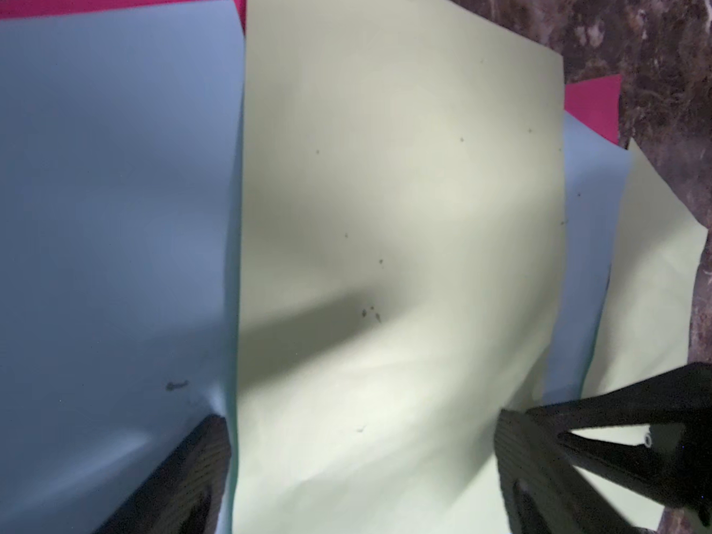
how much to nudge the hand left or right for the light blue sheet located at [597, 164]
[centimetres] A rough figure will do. right by 13
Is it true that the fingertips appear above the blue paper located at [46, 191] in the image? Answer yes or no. no
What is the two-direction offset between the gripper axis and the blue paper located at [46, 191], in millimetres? left by 66; up by 59
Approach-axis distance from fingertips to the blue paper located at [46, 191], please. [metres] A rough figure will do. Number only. 0.01
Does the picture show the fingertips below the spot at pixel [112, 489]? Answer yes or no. no
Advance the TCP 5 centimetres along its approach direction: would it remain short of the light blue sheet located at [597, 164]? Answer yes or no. yes
